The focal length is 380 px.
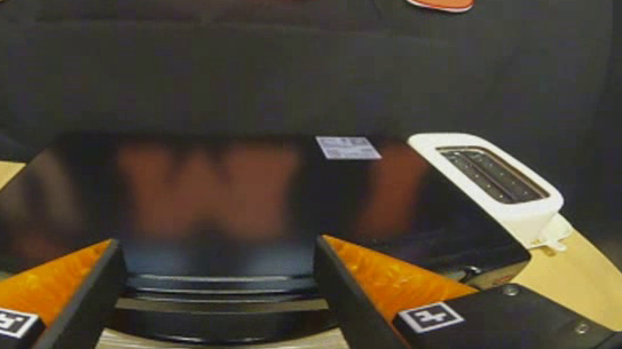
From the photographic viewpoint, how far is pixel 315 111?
70.1cm

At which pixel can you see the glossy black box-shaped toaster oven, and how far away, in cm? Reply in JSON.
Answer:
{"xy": [221, 205], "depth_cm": 23.5}

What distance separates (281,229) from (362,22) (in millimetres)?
540

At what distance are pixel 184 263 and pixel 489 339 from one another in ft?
0.492

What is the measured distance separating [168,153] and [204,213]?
101mm

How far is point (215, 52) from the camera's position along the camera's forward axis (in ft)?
1.995

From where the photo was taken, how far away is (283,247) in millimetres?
204

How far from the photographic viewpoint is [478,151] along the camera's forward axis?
17.37 inches

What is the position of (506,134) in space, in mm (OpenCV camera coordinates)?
(475, -85, 803)

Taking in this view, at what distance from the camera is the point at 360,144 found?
1.175 ft

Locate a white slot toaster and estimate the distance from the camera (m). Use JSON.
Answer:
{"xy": [490, 182], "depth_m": 0.368}

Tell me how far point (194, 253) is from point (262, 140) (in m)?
0.180

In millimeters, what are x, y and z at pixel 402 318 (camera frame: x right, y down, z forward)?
(26, 45, 92)

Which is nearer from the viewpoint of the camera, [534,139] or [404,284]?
[404,284]

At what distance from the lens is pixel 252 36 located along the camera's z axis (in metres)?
0.603

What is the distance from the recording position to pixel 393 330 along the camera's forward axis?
91mm

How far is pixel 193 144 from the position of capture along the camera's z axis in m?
0.320

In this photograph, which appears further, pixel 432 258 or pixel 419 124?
pixel 419 124

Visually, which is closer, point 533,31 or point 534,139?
point 533,31
